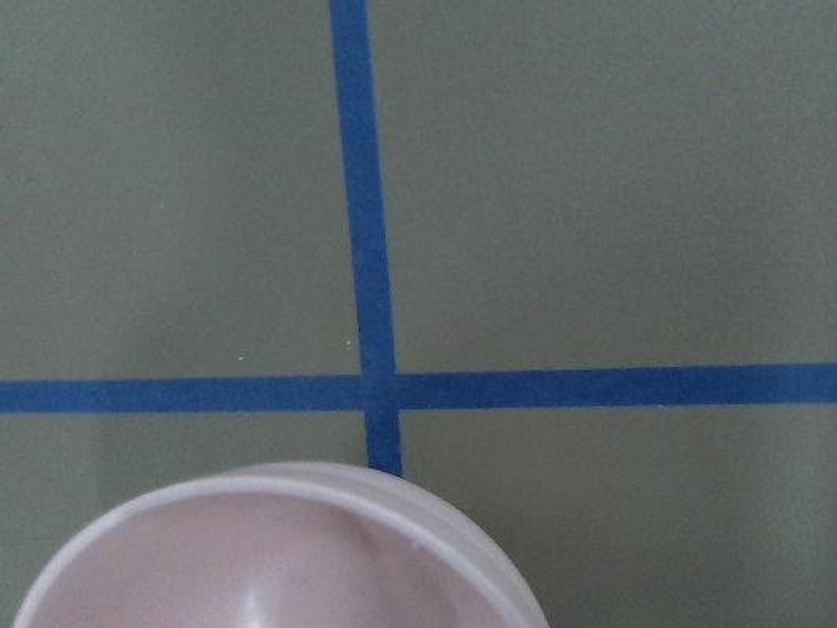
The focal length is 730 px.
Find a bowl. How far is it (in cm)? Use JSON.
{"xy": [269, 616], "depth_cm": 19.5}
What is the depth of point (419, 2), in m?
0.18
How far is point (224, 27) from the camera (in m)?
0.19
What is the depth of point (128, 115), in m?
0.20
